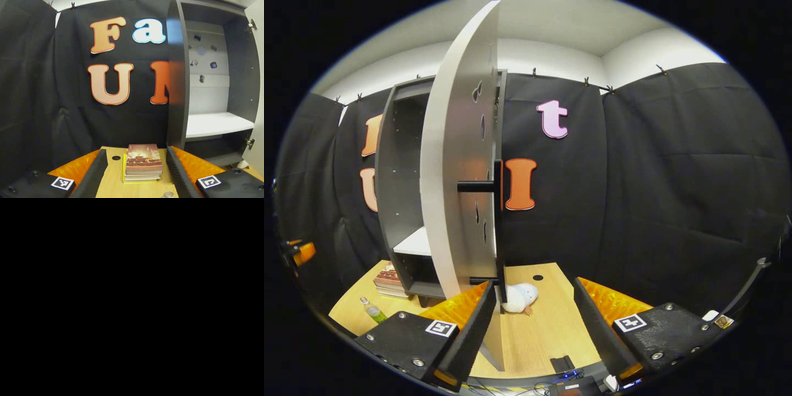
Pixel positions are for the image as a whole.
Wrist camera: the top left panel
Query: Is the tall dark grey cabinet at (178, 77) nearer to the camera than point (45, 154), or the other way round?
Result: tall dark grey cabinet at (178, 77)
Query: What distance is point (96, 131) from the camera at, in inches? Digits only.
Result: 38.5
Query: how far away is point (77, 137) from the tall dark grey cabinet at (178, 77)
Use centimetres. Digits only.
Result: 91.4
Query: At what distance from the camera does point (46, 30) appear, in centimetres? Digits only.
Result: 69.4
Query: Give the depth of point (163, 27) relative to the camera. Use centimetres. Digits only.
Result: 78.5
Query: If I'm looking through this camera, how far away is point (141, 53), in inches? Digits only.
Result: 32.9
